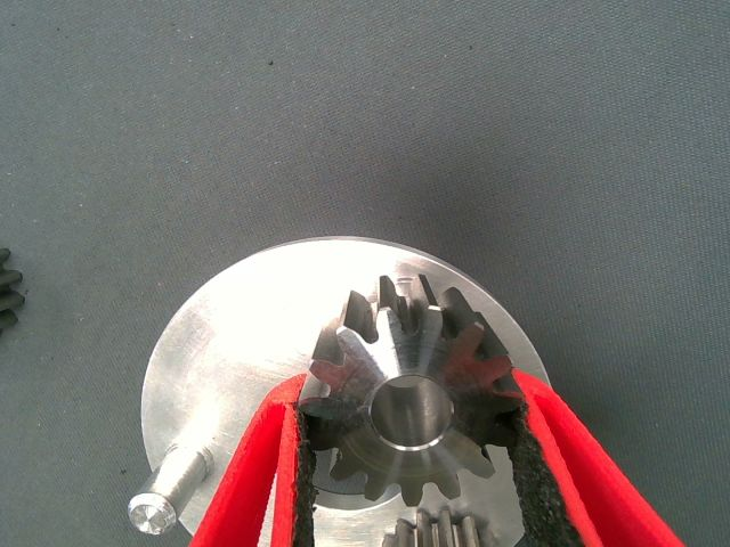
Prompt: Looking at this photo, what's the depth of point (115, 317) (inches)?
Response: It's roughly 5.7 in from the lens.

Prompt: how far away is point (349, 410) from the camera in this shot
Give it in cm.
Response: Roughly 8.2 cm.

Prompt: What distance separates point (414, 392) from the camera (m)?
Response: Estimated at 0.081 m.

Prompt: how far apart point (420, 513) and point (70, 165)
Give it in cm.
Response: They're about 16.0 cm apart.

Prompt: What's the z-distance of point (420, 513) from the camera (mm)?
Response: The depth is 149 mm.

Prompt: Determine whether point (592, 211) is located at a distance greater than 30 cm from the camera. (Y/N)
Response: N

